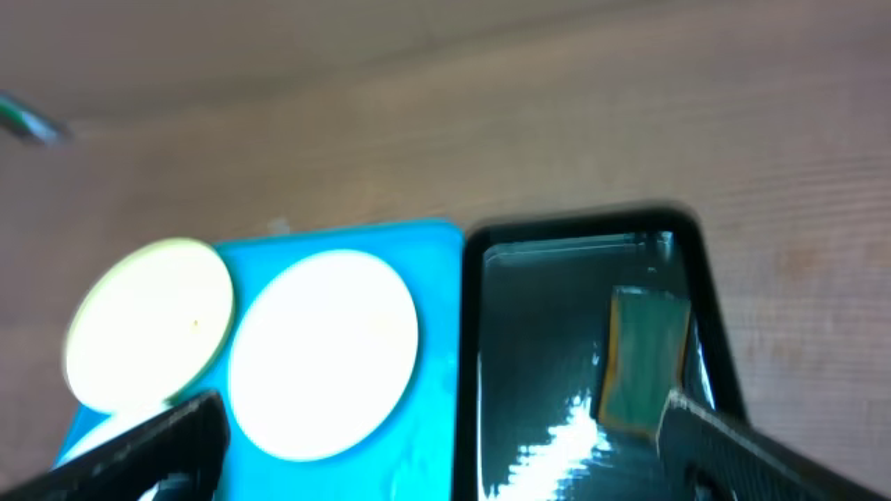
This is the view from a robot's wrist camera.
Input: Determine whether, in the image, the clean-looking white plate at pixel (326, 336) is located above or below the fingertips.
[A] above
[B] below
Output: [A]
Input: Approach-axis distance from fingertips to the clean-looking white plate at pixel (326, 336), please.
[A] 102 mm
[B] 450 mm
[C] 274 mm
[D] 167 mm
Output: [C]
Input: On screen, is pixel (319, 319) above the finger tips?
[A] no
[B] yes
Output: [B]
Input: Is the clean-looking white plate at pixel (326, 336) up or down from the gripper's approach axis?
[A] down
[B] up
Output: [A]
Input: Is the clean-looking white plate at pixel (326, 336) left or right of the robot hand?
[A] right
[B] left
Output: [B]
